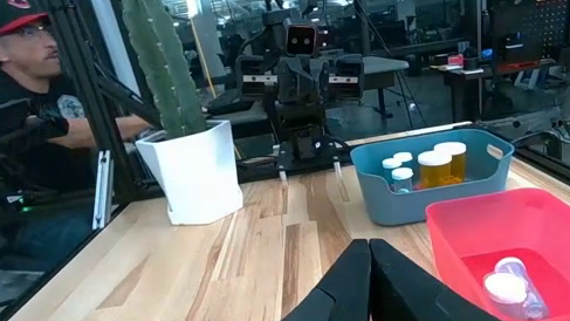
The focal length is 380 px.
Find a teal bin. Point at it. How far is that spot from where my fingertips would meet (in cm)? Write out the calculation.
Where the fingertips would meet: pixel (374, 254), depth ≈ 10.9 cm
Teal bin: pixel (392, 207), depth ≈ 48.6 cm
Forward = object depth - fingertip depth = 48.6 - 10.9 = 37.7 cm
Right of the fingertips ≈ 5.9 cm
Down from the fingertips ≈ 0.5 cm
Total distance = √(forward² + right² + down²) = √(37.7² + 5.9² + 0.5²) = 38.2 cm
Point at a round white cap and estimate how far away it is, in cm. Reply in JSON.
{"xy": [431, 158], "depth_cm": 52.7}
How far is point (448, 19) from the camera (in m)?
3.456
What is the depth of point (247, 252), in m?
0.498
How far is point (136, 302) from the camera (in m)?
0.424
